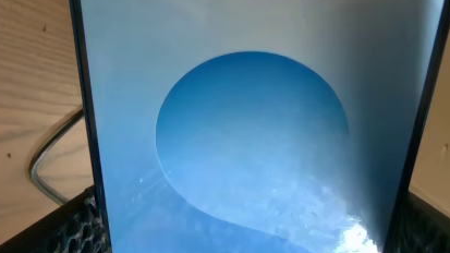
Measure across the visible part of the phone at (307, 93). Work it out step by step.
Actual size ≈ 7.5 cm
Edges: (82, 86), (430, 98)
Apparent size = sqrt((430 - 82)^2 + (98 - 86)^2) = 348 px
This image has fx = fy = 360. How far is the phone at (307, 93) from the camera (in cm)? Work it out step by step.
Distance from the camera = focal length * actual size / apparent size = 360 * 7.5 / 348 = 7.8 cm
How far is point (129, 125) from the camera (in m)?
0.08
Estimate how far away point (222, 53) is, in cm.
7.4
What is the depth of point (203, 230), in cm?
8.8
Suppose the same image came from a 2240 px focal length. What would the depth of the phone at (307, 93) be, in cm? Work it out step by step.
Distance from the camera = focal length * actual size / apparent size = 2240 * 7.5 / 348 = 48.3 cm
